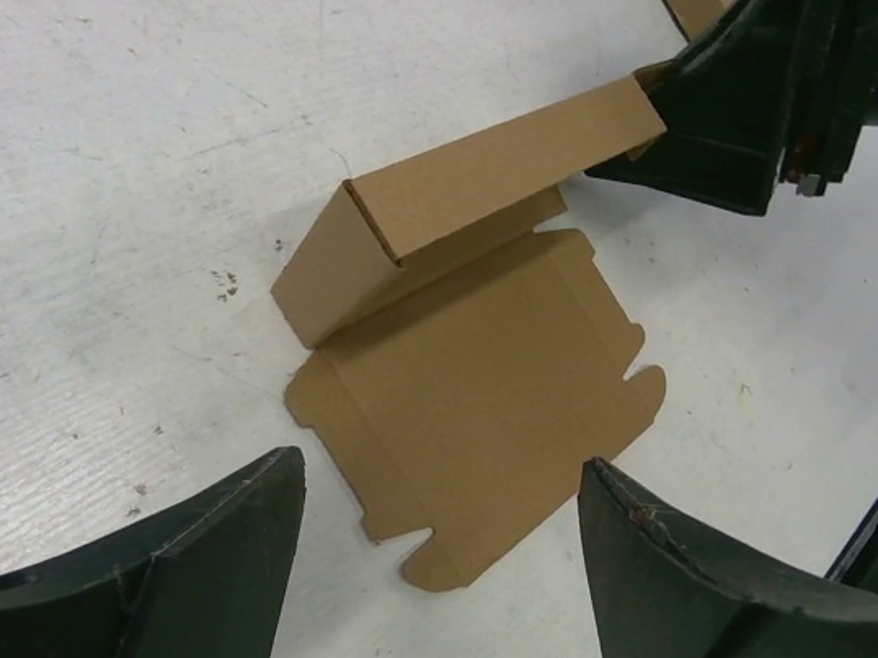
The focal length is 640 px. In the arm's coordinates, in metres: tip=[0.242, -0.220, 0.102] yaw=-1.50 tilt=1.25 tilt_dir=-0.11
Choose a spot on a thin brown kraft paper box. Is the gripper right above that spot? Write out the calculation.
Thin brown kraft paper box: pixel (461, 386)
Going straight down, the gripper lands at: (329, 512)
Error right in the picture: about 0.049 m
Error up in the picture: about 0.054 m
Picture right, in the arm's axes = (cos(yaw), sin(yaw)) = (cos(-1.50), sin(-1.50)) = (0.071, -0.997)
Picture up, in the arm's axes = (-sin(yaw), cos(yaw)) = (0.997, 0.071)
Move = error right * picture right + error up * picture up = 0.049 * (0.071, -0.997) + 0.054 * (0.997, 0.071) = (0.057, -0.045) m
Target = tip + move = (0.242, -0.220) + (0.057, -0.045) = (0.299, -0.265) m
Length of the move = sqrt(0.057^2 + (-0.045)^2) = 0.073 m
Lined up (within 0.02 m)? 0.073 >= 0.02, so no
